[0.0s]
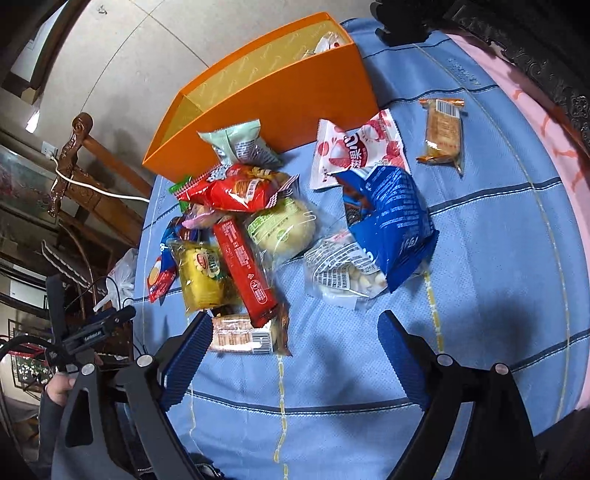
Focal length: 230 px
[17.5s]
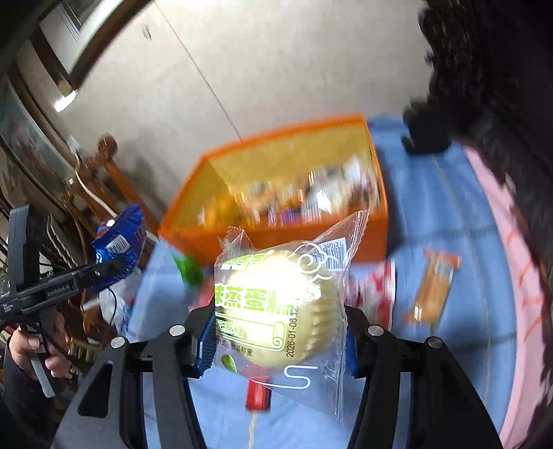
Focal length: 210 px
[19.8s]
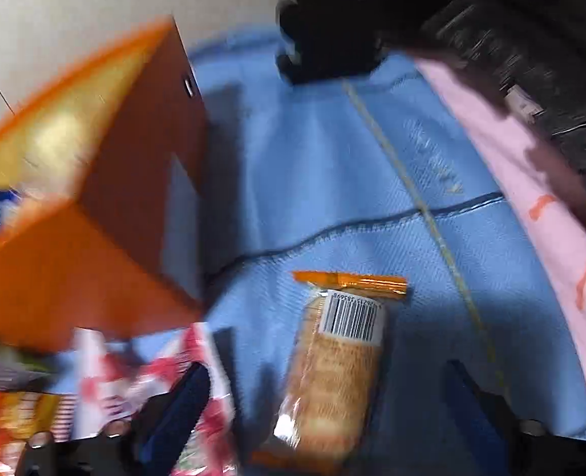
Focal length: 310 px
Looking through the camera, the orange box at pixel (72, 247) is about 93 millimeters away.
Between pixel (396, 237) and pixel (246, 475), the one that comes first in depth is pixel (246, 475).
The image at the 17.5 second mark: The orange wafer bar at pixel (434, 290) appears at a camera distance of 195 millimeters.
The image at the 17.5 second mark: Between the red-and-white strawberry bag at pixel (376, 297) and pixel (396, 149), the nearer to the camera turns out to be the red-and-white strawberry bag at pixel (376, 297).
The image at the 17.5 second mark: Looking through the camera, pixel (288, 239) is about 250 millimeters away.
